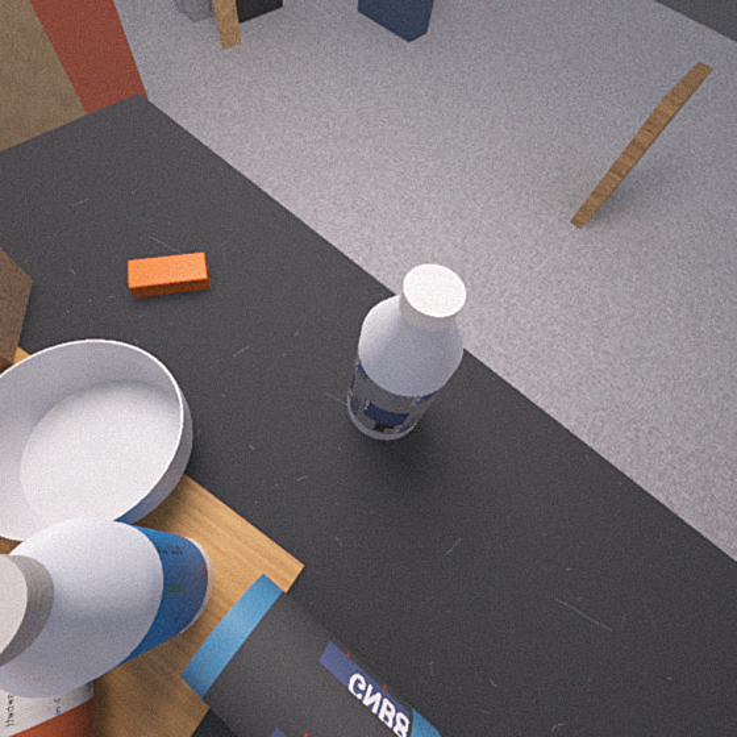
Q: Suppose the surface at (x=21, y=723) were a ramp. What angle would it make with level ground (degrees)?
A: about 14 deg
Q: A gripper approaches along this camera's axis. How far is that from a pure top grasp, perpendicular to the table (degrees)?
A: about 27 deg
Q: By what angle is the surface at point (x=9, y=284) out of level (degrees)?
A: about 90 deg
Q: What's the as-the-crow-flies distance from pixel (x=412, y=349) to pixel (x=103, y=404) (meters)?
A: about 0.232 metres
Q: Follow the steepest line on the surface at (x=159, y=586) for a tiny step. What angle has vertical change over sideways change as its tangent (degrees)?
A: about 90 deg
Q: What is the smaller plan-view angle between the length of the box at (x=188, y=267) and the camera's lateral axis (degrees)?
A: about 15 deg
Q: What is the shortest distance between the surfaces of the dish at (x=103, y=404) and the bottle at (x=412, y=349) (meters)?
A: about 0.109 metres
